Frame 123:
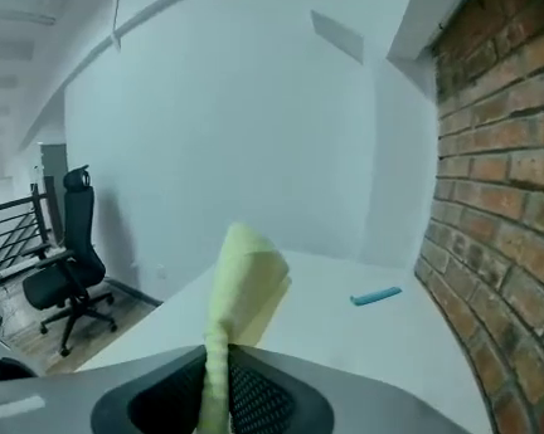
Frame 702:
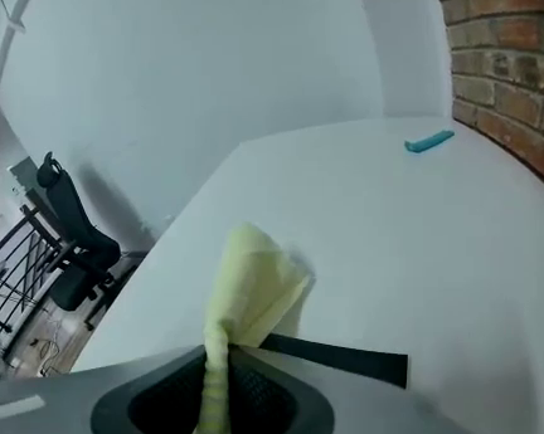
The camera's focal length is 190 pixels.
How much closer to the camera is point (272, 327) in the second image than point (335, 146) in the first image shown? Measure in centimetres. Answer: 55.3 centimetres
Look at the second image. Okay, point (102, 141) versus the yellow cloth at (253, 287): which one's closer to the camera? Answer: The yellow cloth at (253, 287)
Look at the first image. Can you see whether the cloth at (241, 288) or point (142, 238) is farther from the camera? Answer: Point (142, 238)
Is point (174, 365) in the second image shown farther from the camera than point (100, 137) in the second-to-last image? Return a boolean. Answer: False
